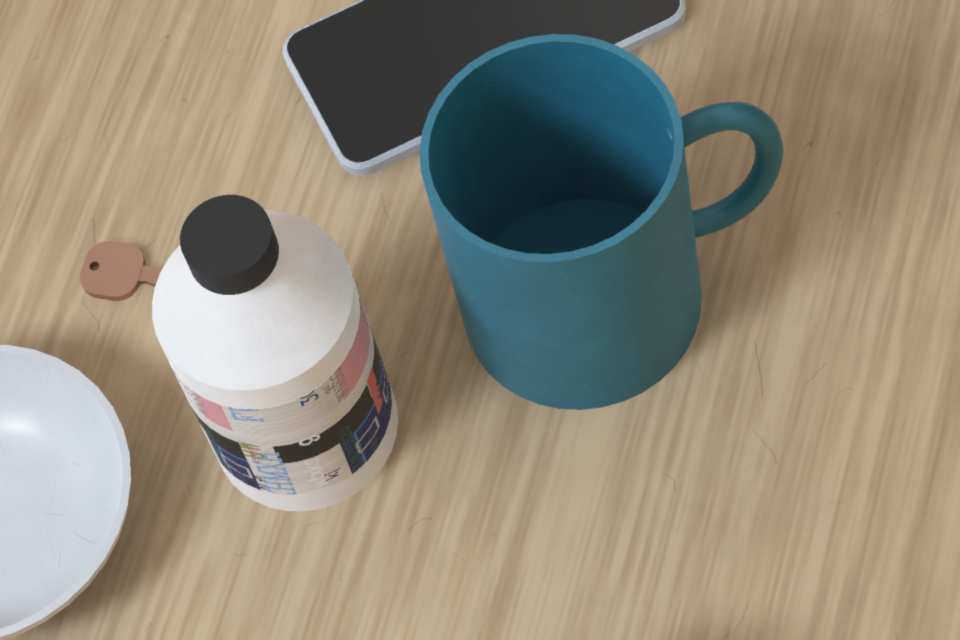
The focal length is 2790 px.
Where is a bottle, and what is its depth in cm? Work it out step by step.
Pixel: (275, 354)
Endpoints: (185, 393), (363, 307)
Apparent size = sqrt((363 - 185)**2 + (393 - 307)**2) = 198 px
True size ~ 6.7 cm
Depth = focal length * true size / apparent size = 2790 * 6.7 / 198 = 94.4 cm
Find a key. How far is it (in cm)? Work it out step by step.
Pixel: (116, 271)
Endpoints: (111, 300), (130, 244)
Apparent size = sqrt((130 - 111)**2 + (300 - 244)**2) = 59 px
True size ~ 2.4 cm
Depth = focal length * true size / apparent size = 2790 * 2.4 / 59 = 113.5 cm
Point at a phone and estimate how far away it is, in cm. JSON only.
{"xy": [417, 50], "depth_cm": 108.1}
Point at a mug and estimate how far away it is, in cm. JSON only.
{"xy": [569, 185], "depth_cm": 103.7}
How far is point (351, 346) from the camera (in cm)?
93.7
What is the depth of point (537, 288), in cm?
93.0
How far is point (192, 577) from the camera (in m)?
1.00
